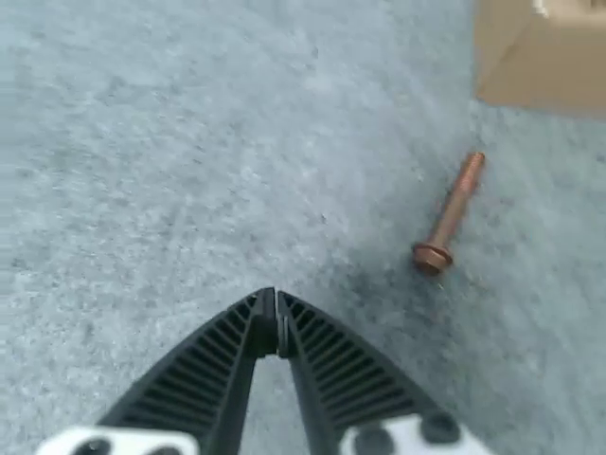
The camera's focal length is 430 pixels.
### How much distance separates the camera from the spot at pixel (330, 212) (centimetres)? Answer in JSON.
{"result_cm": 22.3}

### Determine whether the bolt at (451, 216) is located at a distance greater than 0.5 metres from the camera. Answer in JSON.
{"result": false}

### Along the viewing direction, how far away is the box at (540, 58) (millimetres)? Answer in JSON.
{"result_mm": 213}

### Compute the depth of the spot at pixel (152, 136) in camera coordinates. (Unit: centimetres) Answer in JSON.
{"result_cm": 22.9}

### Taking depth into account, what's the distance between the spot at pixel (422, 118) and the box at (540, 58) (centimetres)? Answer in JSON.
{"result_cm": 6.2}

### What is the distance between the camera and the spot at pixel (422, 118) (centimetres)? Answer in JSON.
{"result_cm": 24.3}

